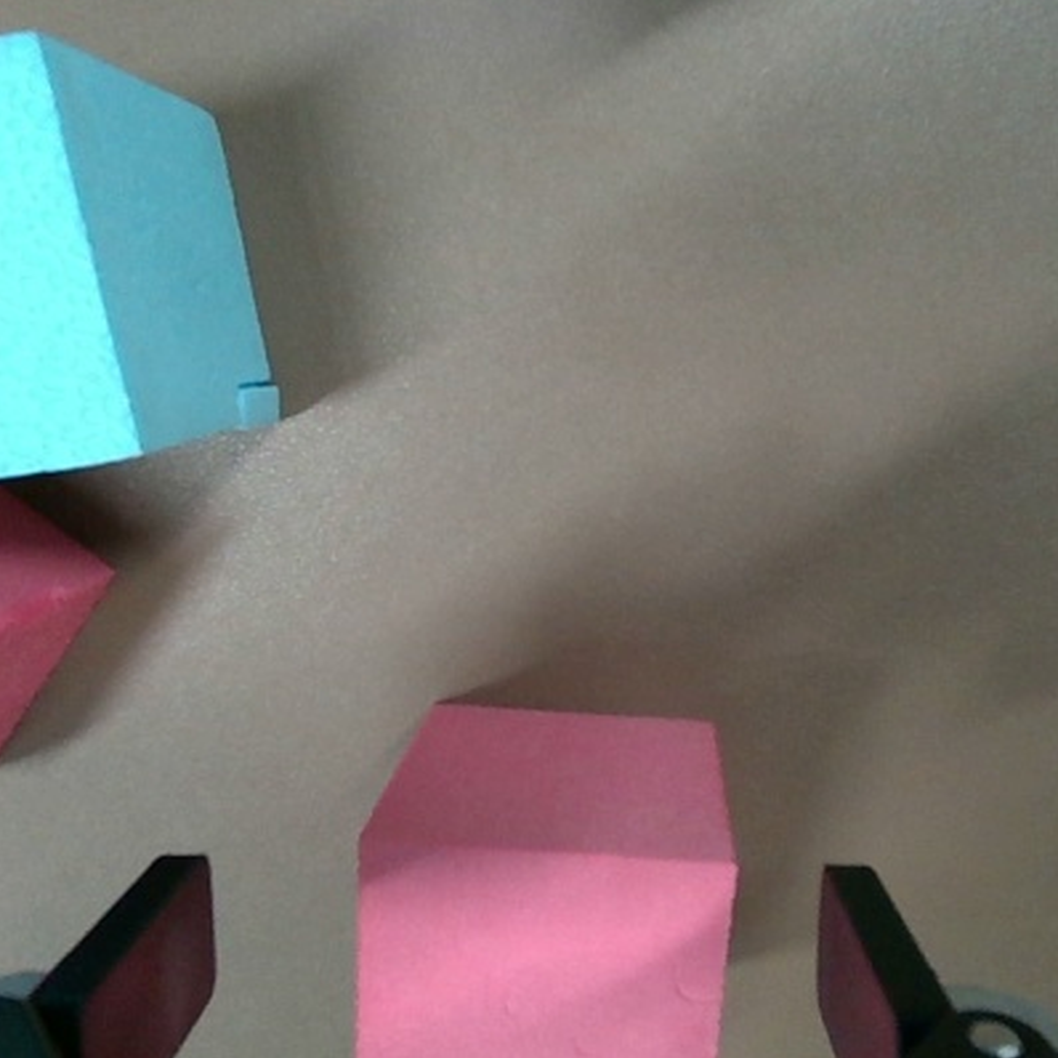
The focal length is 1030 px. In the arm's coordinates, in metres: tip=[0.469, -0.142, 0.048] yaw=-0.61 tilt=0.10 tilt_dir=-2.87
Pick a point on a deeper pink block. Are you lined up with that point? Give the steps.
Deeper pink block: pixel (548, 854)
Going straight down, the gripper lands at: (517, 916)
Offset right in the picture ~ 0.006 m
Offset up in the picture ~ 0.013 m
Picture right, in the arm's axes = (cos(yaw), sin(yaw)) = (cos(-0.61), sin(-0.61)) = (0.820, -0.573)
Picture up, in the arm's axes = (-sin(yaw), cos(yaw)) = (0.573, 0.820)
Move = offset right * picture right + offset up * picture up = 0.006 * (0.820, -0.573) + 0.013 * (0.573, 0.820) = (0.012, 0.007) m
New position = tip + move = (0.469, -0.142) + (0.012, 0.007) = (0.481, -0.135) m
Distance to move = sqrt(0.012**2 + 0.007**2) = 0.014 m
Lined up (within 0.02 m)? 0.014 < 0.02, so yes
